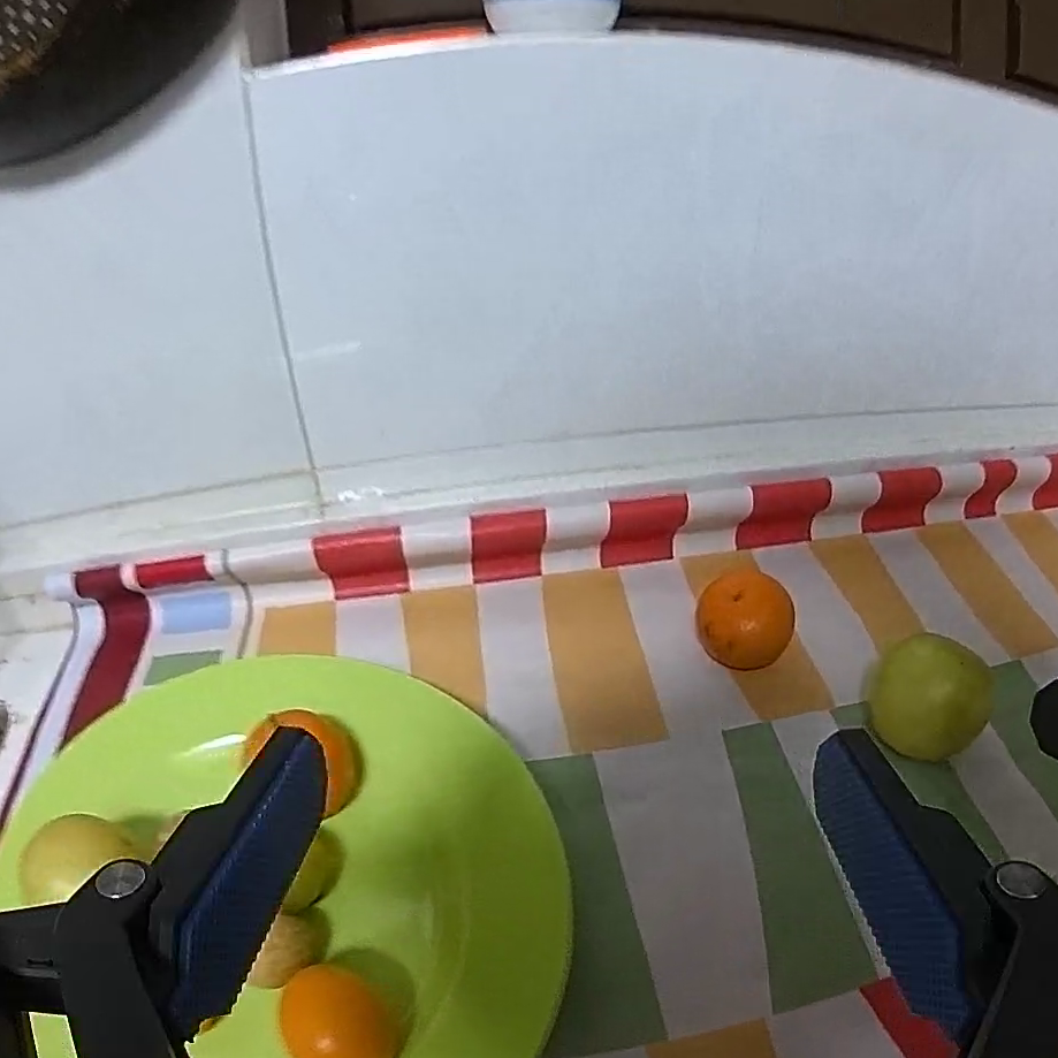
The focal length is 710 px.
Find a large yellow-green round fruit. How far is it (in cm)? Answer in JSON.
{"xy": [933, 691], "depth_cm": 22.8}
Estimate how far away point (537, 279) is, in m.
0.286
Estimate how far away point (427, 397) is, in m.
0.310
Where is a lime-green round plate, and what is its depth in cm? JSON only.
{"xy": [447, 904], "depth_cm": 20.4}
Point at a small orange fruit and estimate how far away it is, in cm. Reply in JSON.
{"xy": [740, 618], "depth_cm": 27.8}
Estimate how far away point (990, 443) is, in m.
0.365
